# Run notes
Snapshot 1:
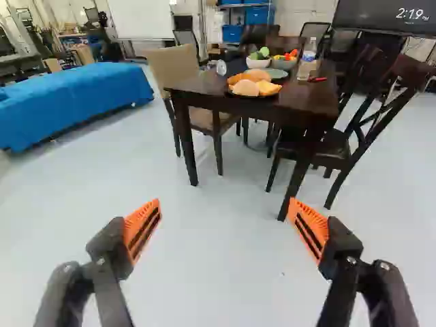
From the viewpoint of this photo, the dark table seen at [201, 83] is 82 cm away.
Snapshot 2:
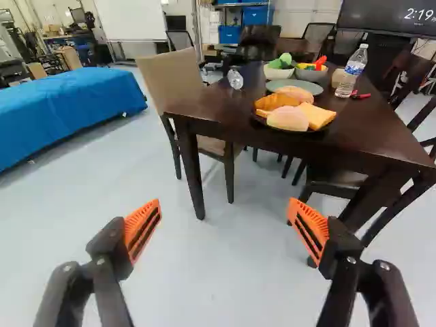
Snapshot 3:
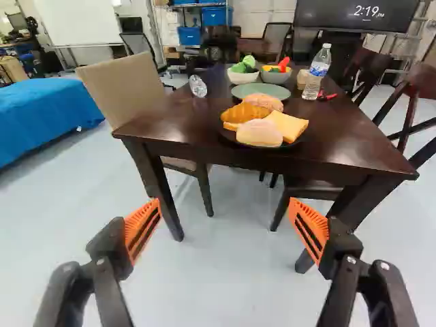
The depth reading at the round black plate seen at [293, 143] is 40 cm.
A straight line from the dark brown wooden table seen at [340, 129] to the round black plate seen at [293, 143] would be 20 cm long.
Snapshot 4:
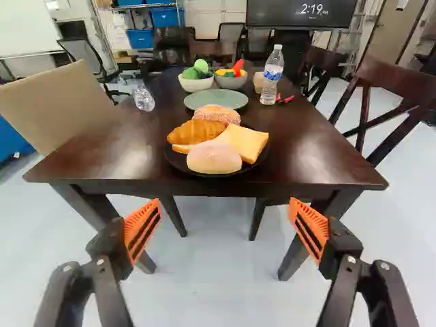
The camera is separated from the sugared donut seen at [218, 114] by 43 cm.
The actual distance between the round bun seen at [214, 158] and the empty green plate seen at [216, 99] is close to 44 cm.
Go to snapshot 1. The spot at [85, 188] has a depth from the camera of 124 cm.
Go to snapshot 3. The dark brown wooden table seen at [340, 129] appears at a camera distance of 48 cm.
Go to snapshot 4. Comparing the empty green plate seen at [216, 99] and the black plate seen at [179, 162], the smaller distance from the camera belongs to the black plate.
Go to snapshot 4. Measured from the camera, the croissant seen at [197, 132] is 38 cm away.
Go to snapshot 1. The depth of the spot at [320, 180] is 123 cm.
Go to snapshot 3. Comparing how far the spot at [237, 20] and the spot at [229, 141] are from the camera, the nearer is the spot at [229, 141].
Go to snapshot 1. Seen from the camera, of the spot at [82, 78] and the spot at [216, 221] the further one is the spot at [82, 78].
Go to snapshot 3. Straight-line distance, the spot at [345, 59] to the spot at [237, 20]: 220 cm.
